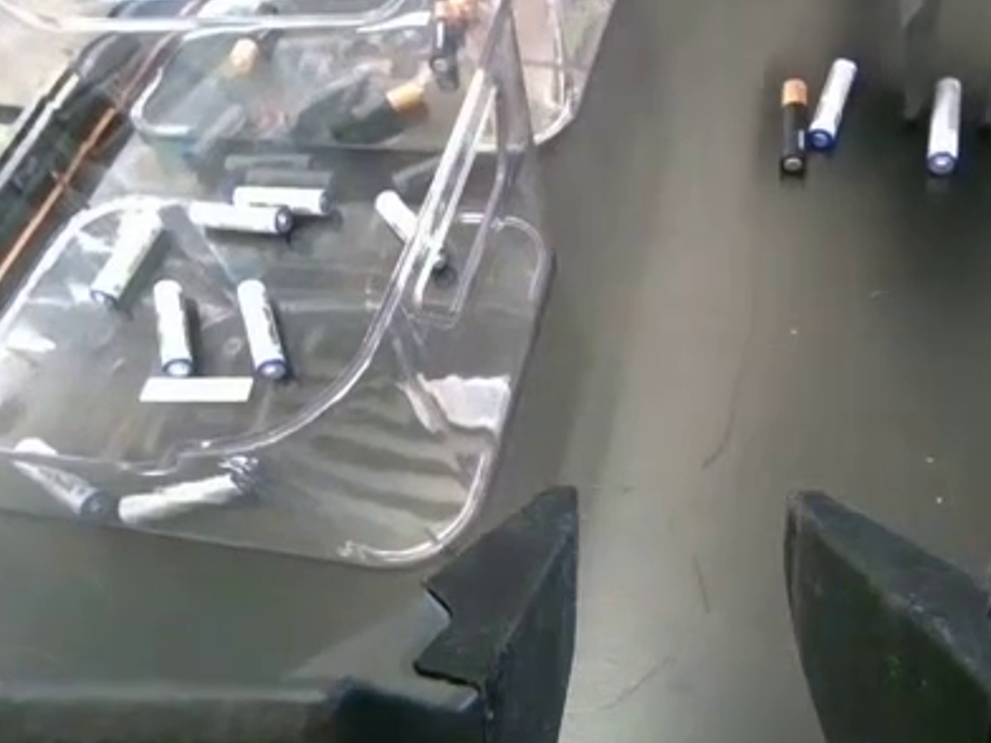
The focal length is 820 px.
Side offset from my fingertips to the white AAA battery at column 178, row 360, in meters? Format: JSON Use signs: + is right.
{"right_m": -0.172}
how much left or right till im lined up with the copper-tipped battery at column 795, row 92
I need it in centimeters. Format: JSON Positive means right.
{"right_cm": 6.3}
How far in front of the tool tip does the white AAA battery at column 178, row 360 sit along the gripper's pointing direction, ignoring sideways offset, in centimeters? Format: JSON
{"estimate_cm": 19.3}
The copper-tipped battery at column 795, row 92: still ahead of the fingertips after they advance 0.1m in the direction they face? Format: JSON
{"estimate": true}
